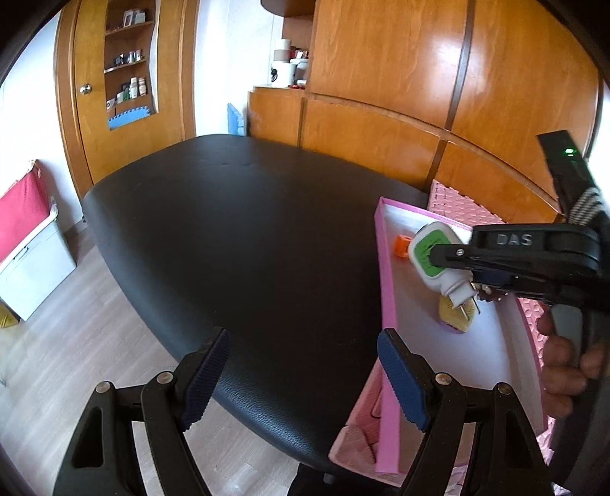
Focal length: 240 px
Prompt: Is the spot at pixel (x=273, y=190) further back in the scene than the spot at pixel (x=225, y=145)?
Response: No.

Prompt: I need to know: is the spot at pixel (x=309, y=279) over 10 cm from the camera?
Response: Yes.

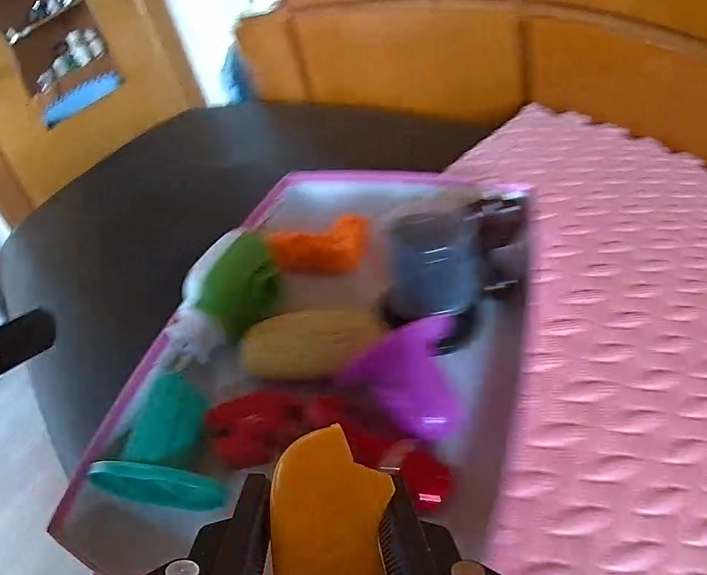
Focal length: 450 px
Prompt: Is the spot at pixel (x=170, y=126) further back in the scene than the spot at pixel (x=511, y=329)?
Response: Yes.

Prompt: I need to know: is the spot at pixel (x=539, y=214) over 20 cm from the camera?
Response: Yes.

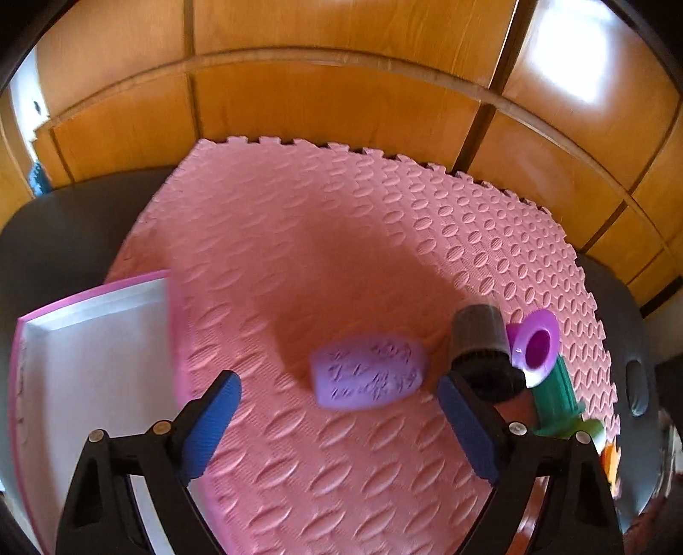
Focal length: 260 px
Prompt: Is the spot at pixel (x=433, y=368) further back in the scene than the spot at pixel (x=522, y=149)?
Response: No.

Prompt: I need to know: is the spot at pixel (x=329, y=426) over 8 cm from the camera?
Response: Yes.

